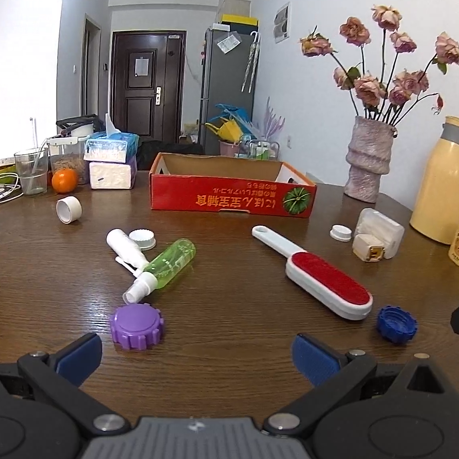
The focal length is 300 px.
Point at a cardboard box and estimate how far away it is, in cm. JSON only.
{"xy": [193, 183], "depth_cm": 54.2}
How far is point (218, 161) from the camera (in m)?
0.740
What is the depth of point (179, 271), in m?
0.391
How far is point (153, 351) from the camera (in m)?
0.271
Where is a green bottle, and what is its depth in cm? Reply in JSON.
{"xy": [162, 270], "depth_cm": 34.6}
